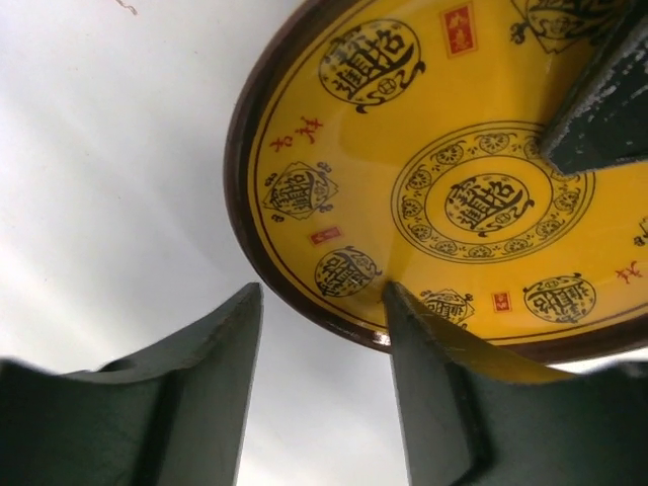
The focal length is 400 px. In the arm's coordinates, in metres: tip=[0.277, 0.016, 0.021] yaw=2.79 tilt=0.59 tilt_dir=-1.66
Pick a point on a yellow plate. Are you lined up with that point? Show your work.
Yellow plate: pixel (383, 162)
Where the gripper would land: (327, 289)
Gap right in the image ≈ 0.020 m
Gap up in the image ≈ 0.049 m
Image right, in the arm's axes = (cos(yaw), sin(yaw)) = (cos(2.79), sin(2.79)) = (-0.939, 0.344)
Image up, in the arm's axes = (-sin(yaw), cos(yaw)) = (-0.344, -0.939)
Move = gap right · image right + gap up · image up = 0.020 · (-0.939, 0.344) + 0.049 · (-0.344, -0.939) = (-0.036, -0.039) m
Goal = tip + move = (0.277, 0.016) + (-0.036, -0.039) = (0.241, -0.023) m
Distance to move = √((-0.036)² + (-0.039)²) = 0.053 m
Lined up (within 0.02 m)? 0.053 ≥ 0.02, so no
